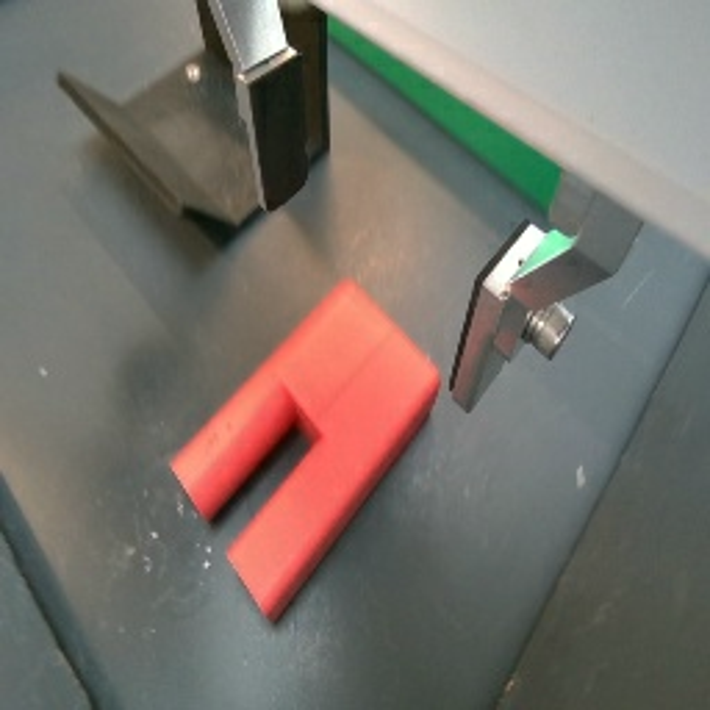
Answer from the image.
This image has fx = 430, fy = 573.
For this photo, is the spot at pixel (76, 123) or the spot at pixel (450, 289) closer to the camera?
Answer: the spot at pixel (450, 289)
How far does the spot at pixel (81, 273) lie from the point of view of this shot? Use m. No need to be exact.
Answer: around 0.24 m
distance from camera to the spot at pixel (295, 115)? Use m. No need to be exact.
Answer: around 0.16 m
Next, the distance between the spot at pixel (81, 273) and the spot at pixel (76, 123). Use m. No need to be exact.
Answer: around 0.10 m
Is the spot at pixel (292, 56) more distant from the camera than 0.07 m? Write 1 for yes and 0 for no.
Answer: 1
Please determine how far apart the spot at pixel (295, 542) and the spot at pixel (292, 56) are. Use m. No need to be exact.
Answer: around 0.13 m
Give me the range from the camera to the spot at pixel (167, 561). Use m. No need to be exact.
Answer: around 0.18 m
